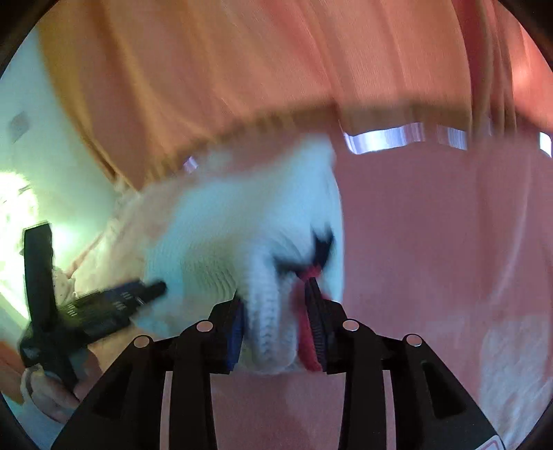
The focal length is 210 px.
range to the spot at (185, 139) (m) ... 0.491
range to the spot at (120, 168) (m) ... 0.485
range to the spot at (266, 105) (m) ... 0.421
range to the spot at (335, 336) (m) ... 0.075
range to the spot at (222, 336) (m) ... 0.074
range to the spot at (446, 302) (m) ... 0.163
